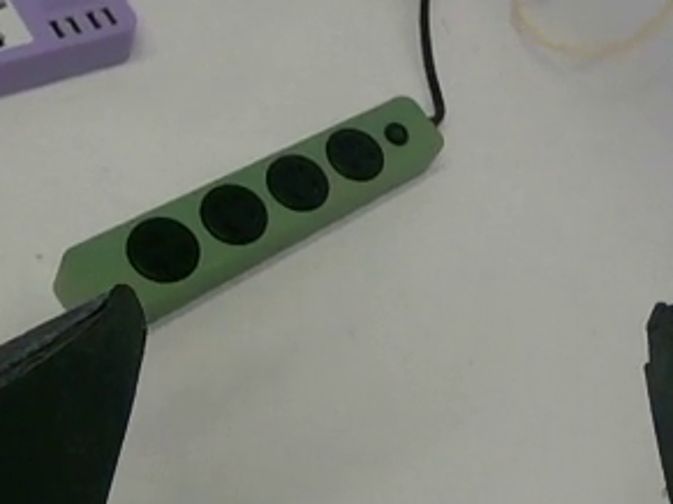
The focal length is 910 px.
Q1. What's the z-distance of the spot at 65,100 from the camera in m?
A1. 0.525 m.

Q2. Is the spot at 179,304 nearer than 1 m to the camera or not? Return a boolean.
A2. True

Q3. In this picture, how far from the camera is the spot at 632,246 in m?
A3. 0.633 m.

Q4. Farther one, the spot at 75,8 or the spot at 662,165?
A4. The spot at 662,165.

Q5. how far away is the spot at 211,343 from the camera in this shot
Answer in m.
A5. 0.489 m.

